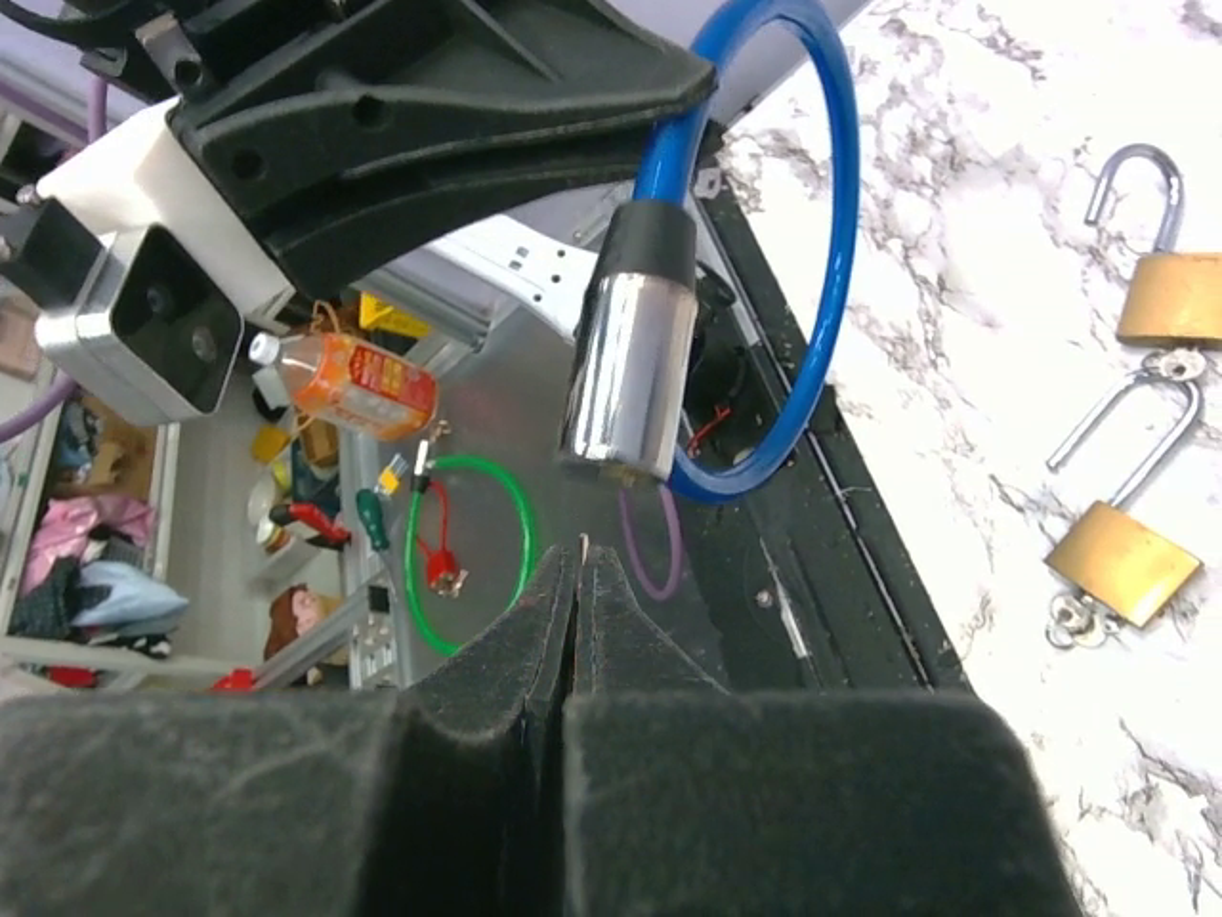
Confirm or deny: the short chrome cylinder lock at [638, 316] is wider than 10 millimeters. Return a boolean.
true
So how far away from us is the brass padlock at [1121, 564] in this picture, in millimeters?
389 millimeters
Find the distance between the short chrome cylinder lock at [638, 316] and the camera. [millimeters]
150 millimeters
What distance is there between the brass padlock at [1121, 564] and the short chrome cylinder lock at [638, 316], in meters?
0.36 meters
